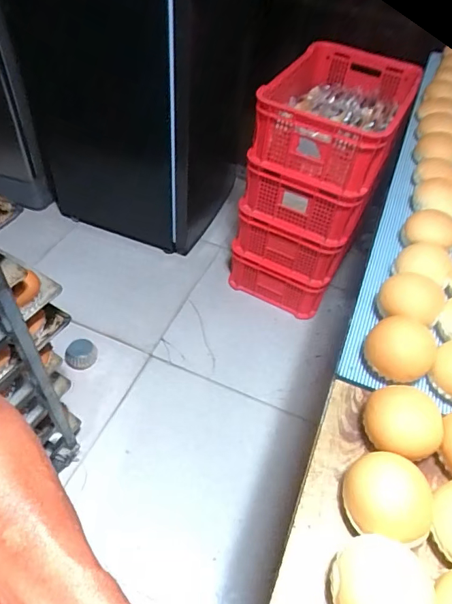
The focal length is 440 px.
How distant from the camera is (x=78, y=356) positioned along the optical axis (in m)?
1.339

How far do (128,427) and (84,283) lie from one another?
589 millimetres

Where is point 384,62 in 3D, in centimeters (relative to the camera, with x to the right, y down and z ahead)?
(50.7, -76.6, 141.6)

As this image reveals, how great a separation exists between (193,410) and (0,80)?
1215mm

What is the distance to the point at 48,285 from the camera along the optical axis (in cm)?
87.1

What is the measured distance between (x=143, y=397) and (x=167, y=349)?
18.0 cm

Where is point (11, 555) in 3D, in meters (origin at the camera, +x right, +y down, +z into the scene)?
(-0.121, 0.143, 0.250)

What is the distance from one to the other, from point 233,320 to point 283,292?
0.200 m

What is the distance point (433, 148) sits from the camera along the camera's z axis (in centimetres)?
88.2

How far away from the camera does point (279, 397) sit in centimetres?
136.6

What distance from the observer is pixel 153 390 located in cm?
136.4

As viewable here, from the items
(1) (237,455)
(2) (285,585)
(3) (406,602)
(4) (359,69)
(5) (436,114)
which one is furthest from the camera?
(4) (359,69)

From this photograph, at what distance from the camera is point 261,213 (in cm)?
135.5

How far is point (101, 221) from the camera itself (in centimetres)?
177.7

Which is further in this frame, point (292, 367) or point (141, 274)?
point (141, 274)

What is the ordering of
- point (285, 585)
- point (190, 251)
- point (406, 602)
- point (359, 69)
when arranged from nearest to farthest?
1. point (406, 602)
2. point (285, 585)
3. point (359, 69)
4. point (190, 251)

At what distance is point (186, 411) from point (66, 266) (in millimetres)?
743

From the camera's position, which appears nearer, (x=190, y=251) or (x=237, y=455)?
(x=237, y=455)

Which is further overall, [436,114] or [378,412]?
[436,114]

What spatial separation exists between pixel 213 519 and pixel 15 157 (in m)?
1.421

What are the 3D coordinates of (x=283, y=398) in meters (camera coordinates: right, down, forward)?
(0.177, 0.297, 1.363)

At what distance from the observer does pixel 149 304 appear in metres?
1.547

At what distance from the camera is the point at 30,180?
5.540 ft
